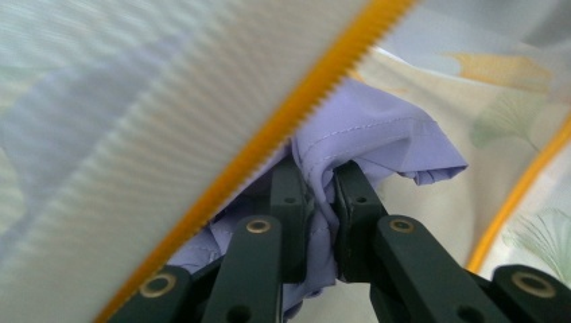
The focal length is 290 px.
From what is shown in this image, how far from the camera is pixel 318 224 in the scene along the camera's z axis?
0.085 m

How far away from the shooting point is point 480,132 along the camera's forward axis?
198 mm

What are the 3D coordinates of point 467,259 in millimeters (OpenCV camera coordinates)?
(95, 51, 151)

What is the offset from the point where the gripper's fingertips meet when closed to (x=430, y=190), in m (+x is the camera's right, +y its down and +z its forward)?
(0.076, 0.009, 0.058)

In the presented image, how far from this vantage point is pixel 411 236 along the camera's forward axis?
0.067m

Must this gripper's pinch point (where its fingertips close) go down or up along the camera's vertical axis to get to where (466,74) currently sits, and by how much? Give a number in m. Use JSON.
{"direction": "up", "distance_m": 0.078}

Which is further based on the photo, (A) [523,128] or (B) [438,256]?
(A) [523,128]

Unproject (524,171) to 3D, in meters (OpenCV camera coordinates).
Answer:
(0.148, 0.006, 0.180)

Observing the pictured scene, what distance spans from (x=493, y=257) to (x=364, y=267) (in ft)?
0.371

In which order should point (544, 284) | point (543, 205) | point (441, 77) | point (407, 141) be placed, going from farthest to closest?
point (441, 77) > point (543, 205) > point (407, 141) > point (544, 284)

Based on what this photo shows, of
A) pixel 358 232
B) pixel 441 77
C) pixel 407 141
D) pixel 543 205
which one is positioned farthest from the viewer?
pixel 441 77

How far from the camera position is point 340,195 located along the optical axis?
0.083 meters

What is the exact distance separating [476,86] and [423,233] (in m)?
0.210

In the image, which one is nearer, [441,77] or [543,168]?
[543,168]

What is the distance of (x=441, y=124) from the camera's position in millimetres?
201

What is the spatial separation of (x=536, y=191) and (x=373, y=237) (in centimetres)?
15.7

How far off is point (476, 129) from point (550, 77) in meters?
0.102

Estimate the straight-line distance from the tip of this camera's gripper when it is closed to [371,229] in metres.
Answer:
0.041

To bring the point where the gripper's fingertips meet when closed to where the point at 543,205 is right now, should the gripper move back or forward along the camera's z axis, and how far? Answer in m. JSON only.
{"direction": "forward", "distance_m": 0.053}

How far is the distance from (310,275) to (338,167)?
0.034 m

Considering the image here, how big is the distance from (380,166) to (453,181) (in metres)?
0.098

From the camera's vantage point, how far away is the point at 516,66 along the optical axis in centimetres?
24.1

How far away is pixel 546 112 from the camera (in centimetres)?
20.9

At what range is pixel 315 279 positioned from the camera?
0.083 m

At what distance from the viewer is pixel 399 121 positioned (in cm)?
9.7

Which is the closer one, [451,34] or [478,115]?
[478,115]

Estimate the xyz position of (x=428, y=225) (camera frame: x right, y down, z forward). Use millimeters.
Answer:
(78, 35, 159)
